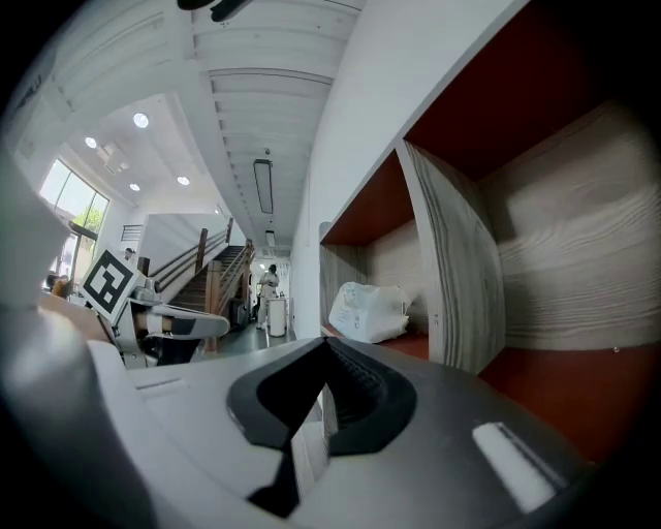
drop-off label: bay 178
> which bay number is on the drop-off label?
the label says bay 178.
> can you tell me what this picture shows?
a fisheye view past a dark gripper towards wood-grain shelves with a white plastic bag in one of them, with a staircase and a person further back.
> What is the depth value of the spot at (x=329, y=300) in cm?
about 37.1 cm
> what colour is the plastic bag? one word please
white
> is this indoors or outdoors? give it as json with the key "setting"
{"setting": "indoors"}
